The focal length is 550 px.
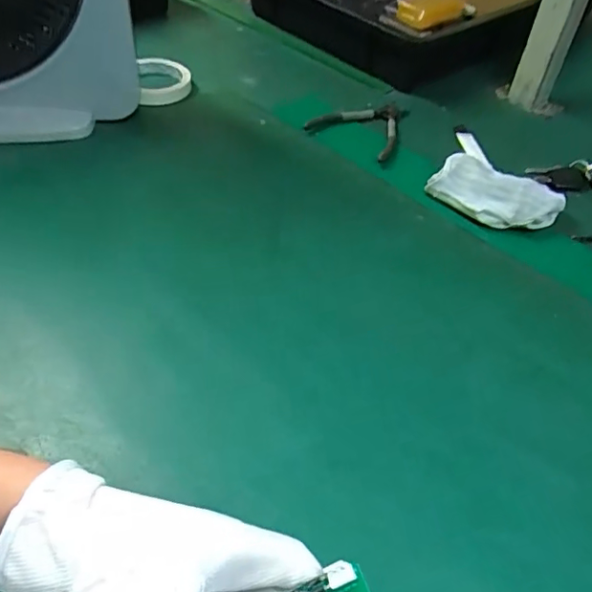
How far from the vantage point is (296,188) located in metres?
0.578

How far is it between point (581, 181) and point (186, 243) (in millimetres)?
442

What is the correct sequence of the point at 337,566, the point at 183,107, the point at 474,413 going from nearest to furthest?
the point at 337,566, the point at 474,413, the point at 183,107

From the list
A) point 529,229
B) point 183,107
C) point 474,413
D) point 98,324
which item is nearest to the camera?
point 474,413

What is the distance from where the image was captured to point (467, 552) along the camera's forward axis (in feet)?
1.075

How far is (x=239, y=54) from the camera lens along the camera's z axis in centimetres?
83.5

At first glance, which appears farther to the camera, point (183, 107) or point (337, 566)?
point (183, 107)

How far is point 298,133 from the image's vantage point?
650mm

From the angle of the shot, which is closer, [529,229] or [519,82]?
[529,229]

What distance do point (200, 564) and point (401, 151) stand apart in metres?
0.512

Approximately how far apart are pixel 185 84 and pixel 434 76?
34.9 cm

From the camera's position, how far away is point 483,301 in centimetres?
47.4

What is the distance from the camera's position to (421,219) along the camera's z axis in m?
0.564

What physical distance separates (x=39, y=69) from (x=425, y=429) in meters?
0.542

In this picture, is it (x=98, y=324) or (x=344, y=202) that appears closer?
(x=98, y=324)

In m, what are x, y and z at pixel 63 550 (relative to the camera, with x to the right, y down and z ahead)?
(-0.101, 0.111, 0.240)

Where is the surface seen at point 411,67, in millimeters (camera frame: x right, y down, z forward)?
(156, -309, 747)

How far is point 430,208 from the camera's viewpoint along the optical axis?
22.58 inches

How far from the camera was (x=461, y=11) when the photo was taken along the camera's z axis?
902 millimetres

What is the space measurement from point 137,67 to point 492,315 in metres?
0.529

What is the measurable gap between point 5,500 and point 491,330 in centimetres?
35.7

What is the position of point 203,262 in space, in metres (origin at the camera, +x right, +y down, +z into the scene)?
(-0.087, -0.031, 0.517)

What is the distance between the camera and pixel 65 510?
252 mm
